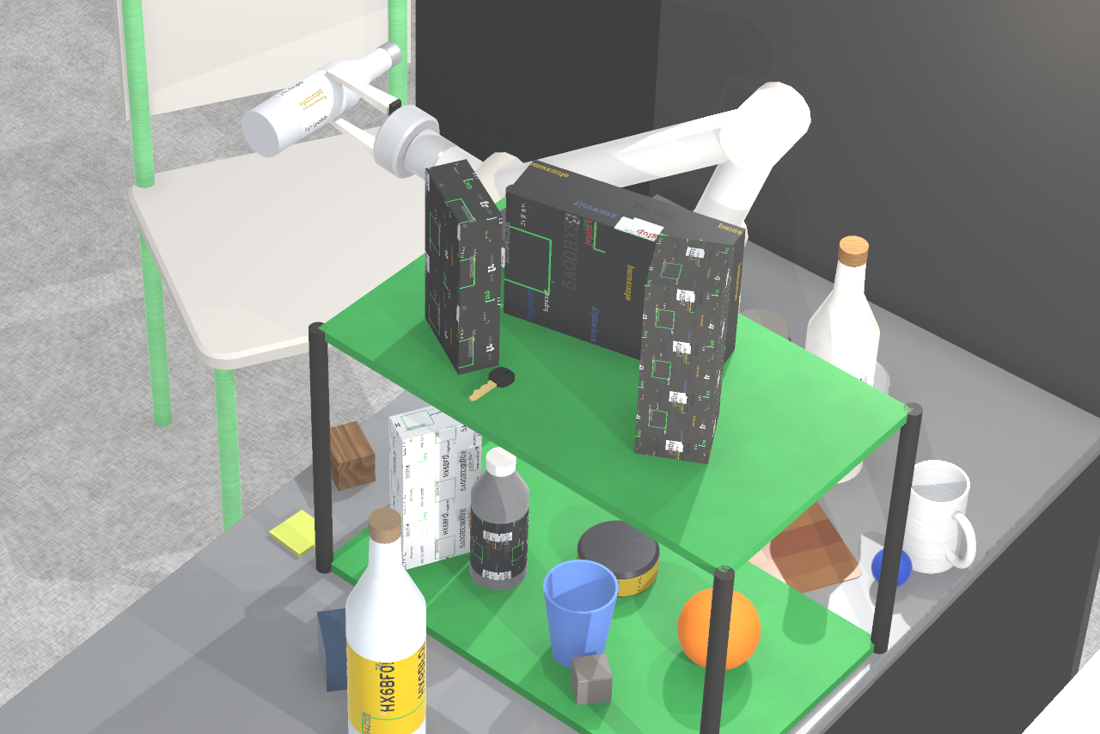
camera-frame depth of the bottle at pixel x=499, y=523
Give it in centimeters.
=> It's about 307 centimeters away.
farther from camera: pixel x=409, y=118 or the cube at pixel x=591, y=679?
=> Pixel x=409, y=118.
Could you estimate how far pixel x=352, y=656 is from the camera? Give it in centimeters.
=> Maybe 288 centimeters.
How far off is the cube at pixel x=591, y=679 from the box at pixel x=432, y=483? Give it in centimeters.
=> approx 26 centimeters
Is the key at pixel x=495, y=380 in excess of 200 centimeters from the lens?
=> yes
